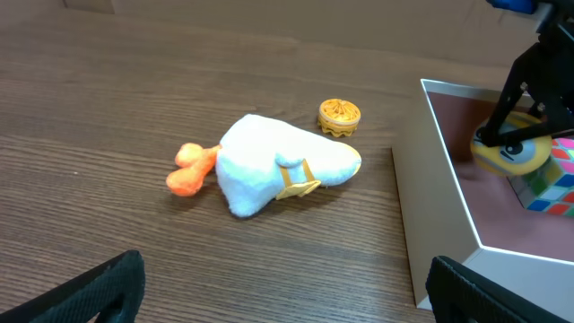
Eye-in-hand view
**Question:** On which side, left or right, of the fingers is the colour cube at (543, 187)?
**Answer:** right

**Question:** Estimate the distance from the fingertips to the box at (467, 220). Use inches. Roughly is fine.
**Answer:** 5 in

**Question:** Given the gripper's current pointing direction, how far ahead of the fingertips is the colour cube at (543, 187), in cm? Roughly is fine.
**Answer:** 17 cm

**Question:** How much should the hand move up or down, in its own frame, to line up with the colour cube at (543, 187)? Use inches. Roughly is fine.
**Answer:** down: 3 in

